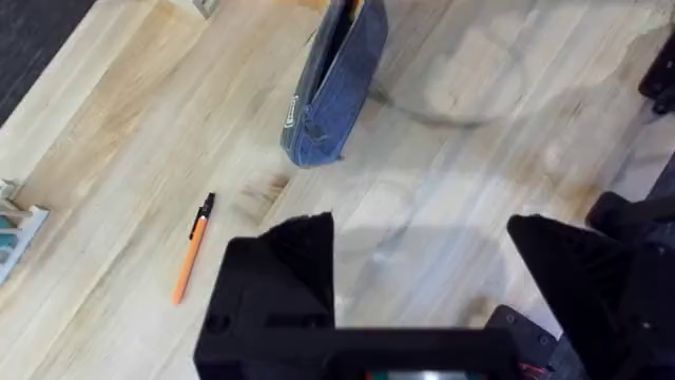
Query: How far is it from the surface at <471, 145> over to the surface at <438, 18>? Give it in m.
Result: Approximately 0.174 m.
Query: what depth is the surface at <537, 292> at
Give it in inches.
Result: The surface at <537, 292> sits about 17.1 in away.
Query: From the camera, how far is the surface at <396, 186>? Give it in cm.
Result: Approximately 47.2 cm.
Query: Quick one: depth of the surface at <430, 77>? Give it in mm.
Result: Approximately 487 mm.
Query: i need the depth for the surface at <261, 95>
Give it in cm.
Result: It's about 51.2 cm away.
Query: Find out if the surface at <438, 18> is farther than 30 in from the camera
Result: No
